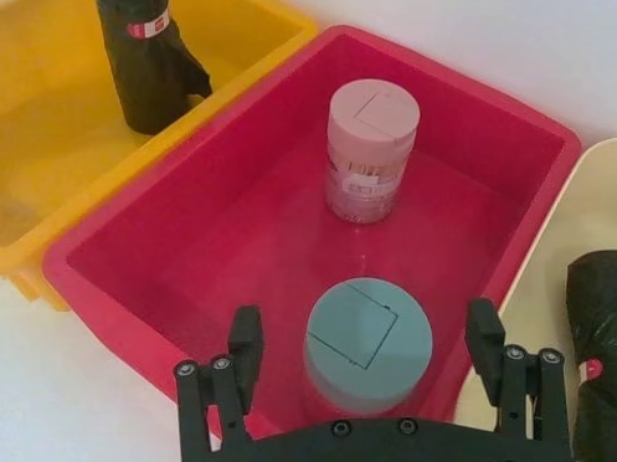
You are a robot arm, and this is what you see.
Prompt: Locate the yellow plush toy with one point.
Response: I don't see any yellow plush toy in this image.

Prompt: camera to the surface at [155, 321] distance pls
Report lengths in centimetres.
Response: 27.9 centimeters

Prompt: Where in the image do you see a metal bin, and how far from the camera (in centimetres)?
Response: I can't tell, because I don't see any metal bin.

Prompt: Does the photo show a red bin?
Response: Yes

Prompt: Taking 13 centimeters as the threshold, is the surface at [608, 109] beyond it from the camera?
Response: Yes

